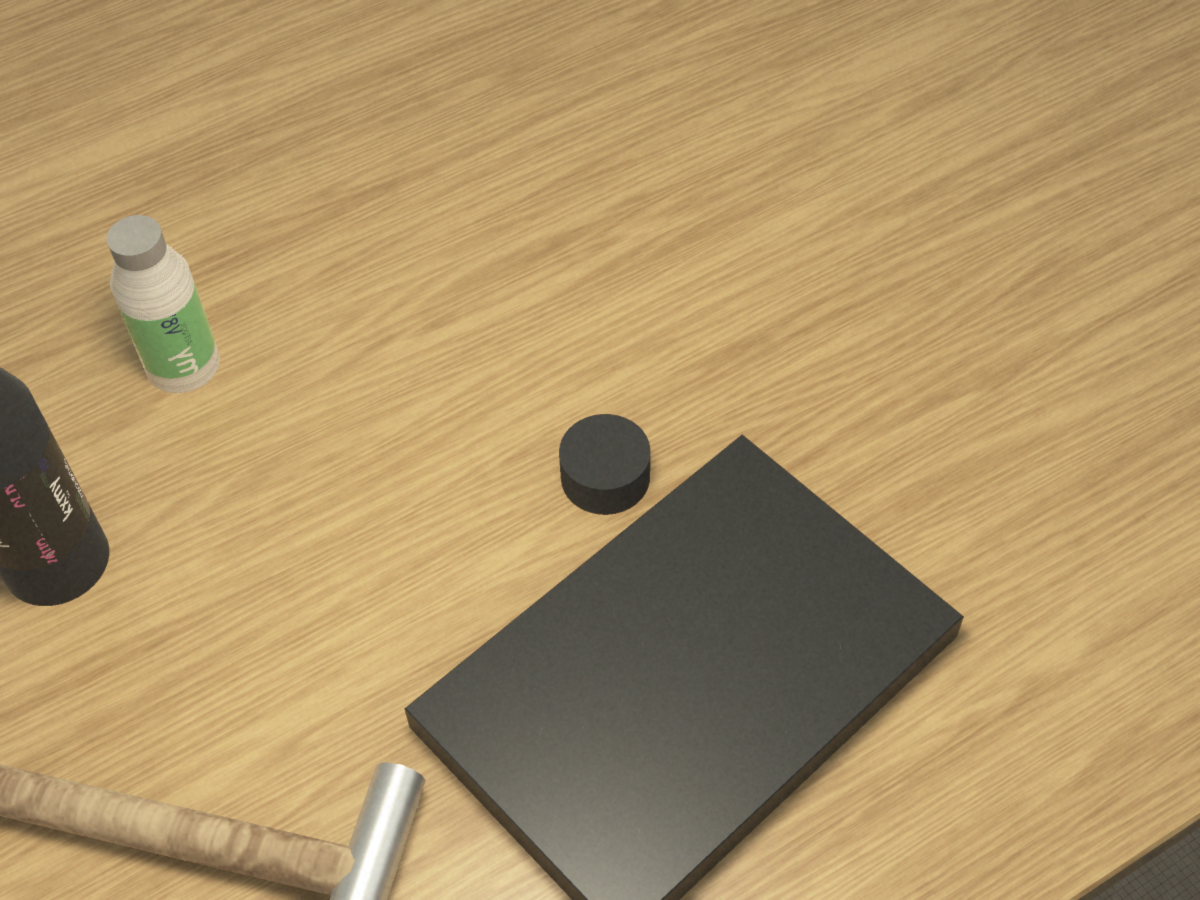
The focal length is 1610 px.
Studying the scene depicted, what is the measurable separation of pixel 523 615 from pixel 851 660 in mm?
174

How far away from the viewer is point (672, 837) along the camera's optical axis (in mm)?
785

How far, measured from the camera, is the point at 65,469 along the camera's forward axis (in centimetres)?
84.1

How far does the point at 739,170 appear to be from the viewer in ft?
3.514

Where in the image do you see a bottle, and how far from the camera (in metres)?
(161, 307), 0.911 metres

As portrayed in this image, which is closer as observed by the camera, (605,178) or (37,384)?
(37,384)

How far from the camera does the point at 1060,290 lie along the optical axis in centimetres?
100.7

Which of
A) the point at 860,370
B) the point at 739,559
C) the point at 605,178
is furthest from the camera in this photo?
the point at 605,178

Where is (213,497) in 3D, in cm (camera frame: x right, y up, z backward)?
(-22.4, -2.8, -93.2)

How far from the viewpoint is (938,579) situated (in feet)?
2.926

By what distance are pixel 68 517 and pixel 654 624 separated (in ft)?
1.035

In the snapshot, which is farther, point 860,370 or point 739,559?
point 860,370

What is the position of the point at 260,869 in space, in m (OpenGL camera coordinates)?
(-0.166, -0.205, -0.785)

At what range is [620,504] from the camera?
0.913 metres

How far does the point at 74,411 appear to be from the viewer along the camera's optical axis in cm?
96.8

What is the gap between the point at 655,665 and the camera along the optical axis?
32.97 inches

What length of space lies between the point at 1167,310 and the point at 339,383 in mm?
513

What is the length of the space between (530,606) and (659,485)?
0.391 feet
